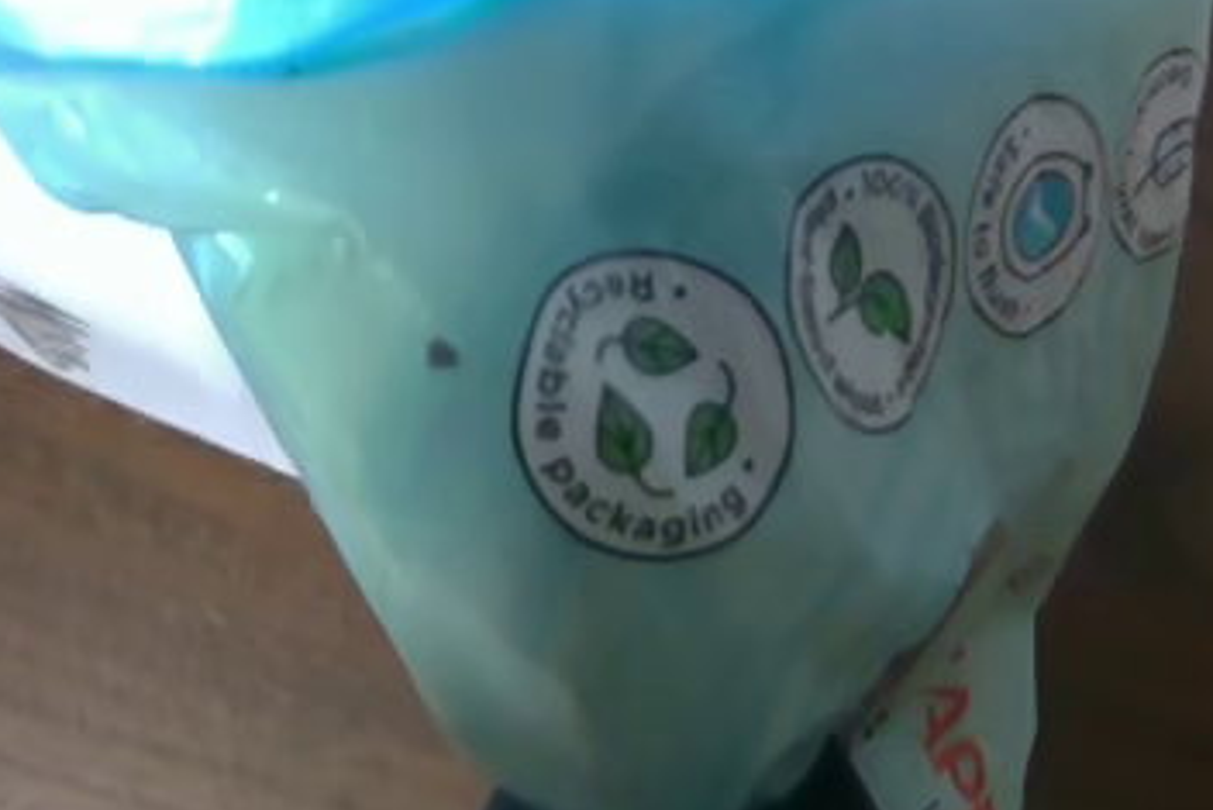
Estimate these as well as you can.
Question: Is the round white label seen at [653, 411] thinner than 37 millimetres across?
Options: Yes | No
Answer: Yes

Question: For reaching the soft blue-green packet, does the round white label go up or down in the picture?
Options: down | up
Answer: up

